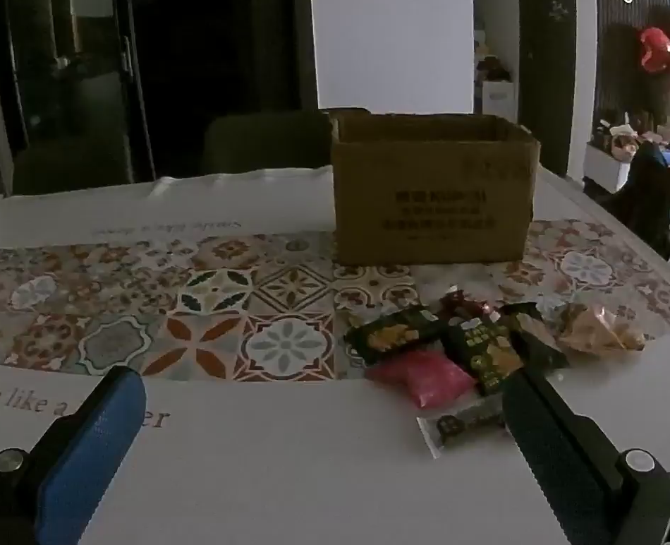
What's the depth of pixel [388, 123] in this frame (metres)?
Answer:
0.550 m.
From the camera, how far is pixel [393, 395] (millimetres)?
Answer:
335 mm.
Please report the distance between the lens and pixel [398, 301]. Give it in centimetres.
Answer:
44.7 cm.
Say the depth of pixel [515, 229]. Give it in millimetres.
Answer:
473 mm.
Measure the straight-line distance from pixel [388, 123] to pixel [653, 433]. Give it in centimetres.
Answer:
47.4 cm.
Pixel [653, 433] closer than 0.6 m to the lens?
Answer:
Yes.
